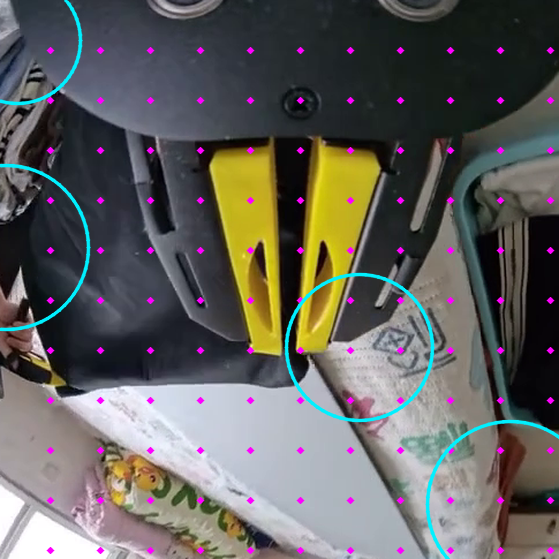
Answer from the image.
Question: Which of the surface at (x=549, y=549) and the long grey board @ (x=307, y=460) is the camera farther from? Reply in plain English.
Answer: The surface at (x=549, y=549) is the farther one.

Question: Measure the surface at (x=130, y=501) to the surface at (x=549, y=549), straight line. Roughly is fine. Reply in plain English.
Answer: Straight line: 2.38 meters.

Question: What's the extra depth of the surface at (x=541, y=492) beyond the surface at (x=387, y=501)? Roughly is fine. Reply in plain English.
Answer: 0.59 meters farther.

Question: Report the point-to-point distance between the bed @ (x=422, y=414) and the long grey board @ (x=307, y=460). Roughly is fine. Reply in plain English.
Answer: 0.32 meters

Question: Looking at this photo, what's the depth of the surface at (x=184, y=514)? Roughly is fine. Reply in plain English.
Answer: The camera is 1.57 meters from the surface at (x=184, y=514).

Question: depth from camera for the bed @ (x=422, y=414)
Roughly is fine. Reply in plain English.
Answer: Looks like 0.38 meters.

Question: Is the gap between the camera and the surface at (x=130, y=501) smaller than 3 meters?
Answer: Yes.

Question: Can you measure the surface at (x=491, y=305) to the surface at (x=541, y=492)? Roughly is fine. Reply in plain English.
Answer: I get 1.69 meters.

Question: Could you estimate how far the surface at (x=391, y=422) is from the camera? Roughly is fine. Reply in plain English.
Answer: Its depth is about 0.42 meters.

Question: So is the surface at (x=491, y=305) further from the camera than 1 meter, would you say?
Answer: No.

